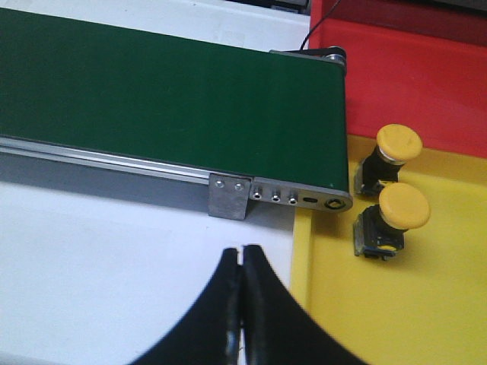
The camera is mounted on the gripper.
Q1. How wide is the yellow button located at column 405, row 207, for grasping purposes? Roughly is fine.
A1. about 36 mm

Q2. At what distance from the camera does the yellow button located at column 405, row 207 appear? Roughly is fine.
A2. about 277 mm

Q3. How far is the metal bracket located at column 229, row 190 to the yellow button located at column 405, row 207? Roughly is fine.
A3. about 133 mm

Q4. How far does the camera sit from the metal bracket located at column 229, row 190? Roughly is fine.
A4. about 302 mm

